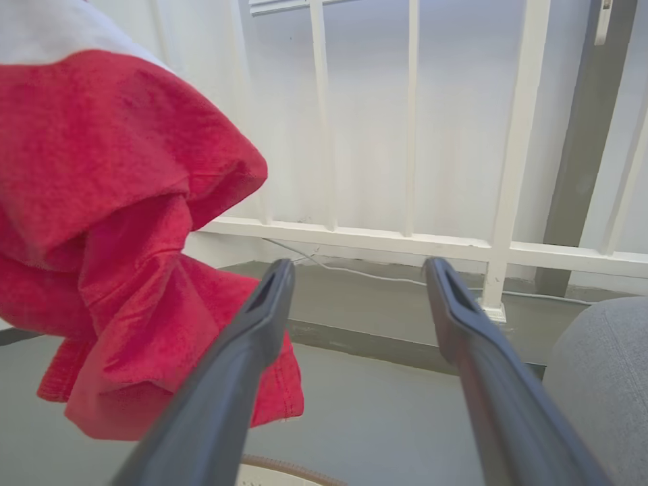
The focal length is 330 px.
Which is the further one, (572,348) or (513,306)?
(513,306)

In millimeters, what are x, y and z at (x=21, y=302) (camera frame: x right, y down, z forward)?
(-140, 27, 158)

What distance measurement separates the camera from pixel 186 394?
0.067 meters

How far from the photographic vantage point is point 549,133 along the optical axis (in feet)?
2.598

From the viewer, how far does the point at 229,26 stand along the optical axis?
0.733 m

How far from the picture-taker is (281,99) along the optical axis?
39.03 inches

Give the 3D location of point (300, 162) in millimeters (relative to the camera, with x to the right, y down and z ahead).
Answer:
(-70, -256, 1060)

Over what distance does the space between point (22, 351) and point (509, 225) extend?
49.81 inches

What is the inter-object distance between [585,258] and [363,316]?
19.61 inches

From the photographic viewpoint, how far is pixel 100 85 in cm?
15.3

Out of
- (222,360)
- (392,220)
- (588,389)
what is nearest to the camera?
(222,360)

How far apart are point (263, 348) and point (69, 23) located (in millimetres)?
175

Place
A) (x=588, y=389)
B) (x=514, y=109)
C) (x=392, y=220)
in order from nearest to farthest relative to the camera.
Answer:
(x=588, y=389)
(x=514, y=109)
(x=392, y=220)

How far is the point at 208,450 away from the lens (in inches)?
2.26

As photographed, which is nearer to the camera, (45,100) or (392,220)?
(45,100)

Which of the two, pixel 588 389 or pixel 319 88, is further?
pixel 319 88

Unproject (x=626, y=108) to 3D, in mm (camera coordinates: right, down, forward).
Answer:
(670, -299, 659)

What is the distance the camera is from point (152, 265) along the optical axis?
0.157 metres

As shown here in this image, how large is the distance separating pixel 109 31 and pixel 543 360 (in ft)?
2.619

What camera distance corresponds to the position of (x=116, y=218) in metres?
0.158

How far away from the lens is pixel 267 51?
3.101ft

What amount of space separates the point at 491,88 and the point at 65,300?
93.0 cm

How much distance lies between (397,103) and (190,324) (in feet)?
2.832
